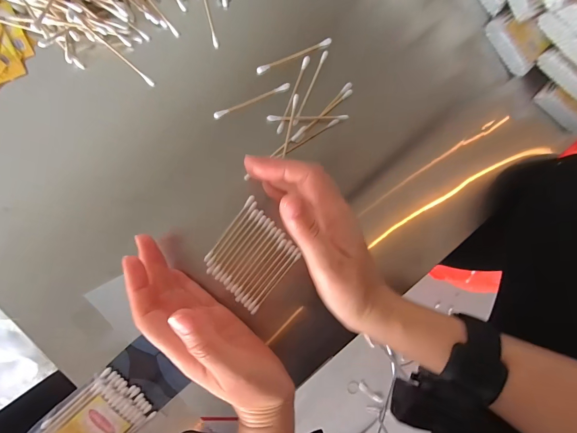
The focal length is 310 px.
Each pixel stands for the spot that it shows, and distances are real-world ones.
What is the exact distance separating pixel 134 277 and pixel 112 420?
0.484 ft

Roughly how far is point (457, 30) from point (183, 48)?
0.34 m

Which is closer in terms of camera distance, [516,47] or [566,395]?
[566,395]

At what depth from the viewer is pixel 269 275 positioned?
0.28 meters

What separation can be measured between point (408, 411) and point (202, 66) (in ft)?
1.59

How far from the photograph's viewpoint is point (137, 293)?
0.22 meters

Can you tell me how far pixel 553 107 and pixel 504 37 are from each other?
0.08m

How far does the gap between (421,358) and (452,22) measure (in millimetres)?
337

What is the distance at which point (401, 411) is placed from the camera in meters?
0.23

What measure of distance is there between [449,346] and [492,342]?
0.03 meters

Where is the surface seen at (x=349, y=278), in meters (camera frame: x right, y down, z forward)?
(0.040, 0.041, 0.201)

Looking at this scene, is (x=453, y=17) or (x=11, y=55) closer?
(x=11, y=55)

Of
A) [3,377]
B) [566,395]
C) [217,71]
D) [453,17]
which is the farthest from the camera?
[3,377]

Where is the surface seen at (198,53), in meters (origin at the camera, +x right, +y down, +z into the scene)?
(-0.130, -0.235, 0.445)

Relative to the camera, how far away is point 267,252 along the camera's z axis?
282mm

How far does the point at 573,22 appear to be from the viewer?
258 mm

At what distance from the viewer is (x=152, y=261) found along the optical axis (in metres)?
0.24

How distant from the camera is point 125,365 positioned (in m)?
0.28

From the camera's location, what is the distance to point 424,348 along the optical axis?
0.712 feet

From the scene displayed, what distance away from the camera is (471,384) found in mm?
213

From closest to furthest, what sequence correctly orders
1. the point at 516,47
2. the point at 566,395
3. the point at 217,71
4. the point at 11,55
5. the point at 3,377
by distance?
the point at 566,395 → the point at 11,55 → the point at 516,47 → the point at 217,71 → the point at 3,377

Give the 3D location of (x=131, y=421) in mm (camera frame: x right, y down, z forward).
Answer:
(-137, 179, 271)

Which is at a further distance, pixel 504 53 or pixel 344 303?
pixel 504 53
